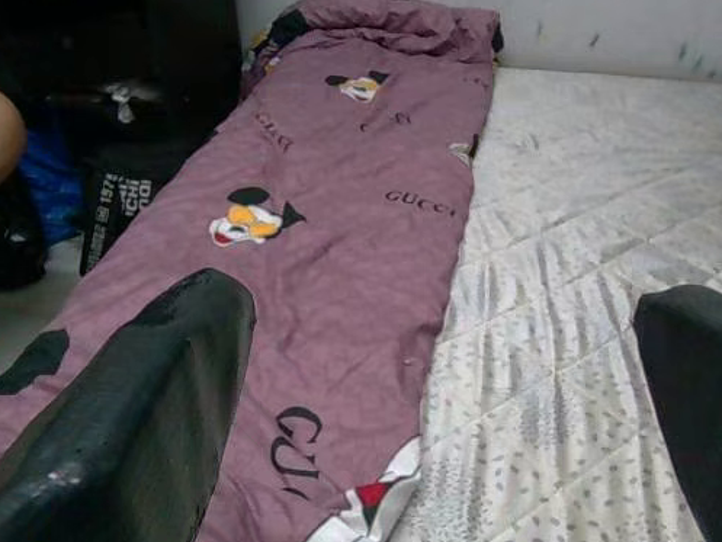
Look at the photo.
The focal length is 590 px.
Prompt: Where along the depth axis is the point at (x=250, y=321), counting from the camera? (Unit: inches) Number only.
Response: 4.1

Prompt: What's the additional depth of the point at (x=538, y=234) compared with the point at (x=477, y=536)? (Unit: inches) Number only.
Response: 12.8

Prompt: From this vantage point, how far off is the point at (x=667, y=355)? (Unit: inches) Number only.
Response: 3.5

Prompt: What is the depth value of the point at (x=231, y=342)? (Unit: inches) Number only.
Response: 3.6

